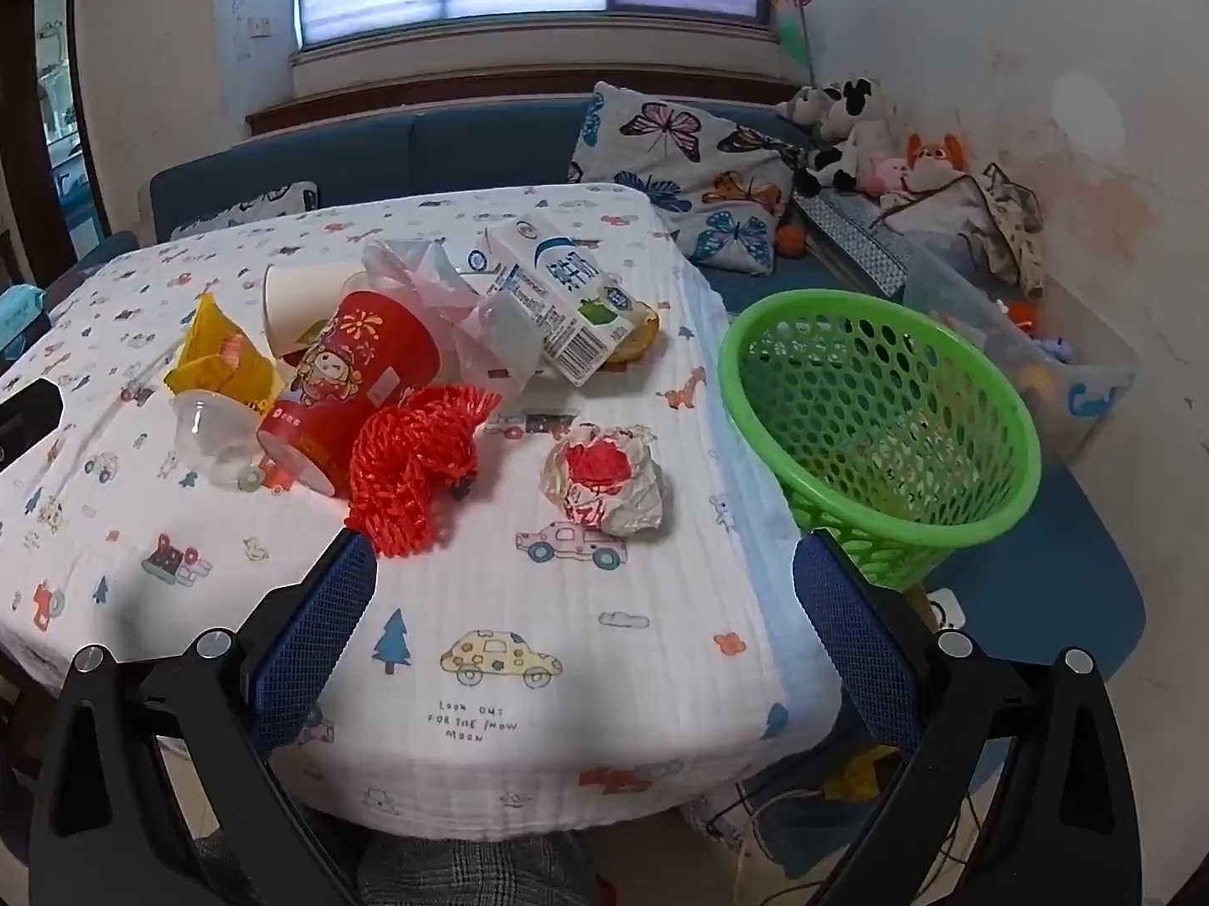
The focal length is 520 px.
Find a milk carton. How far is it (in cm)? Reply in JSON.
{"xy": [582, 310], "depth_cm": 30.0}
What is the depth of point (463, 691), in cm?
18.4
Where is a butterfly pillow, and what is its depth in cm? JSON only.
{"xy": [704, 167], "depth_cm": 122.9}
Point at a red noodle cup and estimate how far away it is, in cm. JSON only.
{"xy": [373, 352], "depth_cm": 26.8}
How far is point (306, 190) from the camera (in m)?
1.30
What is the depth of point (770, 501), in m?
0.26
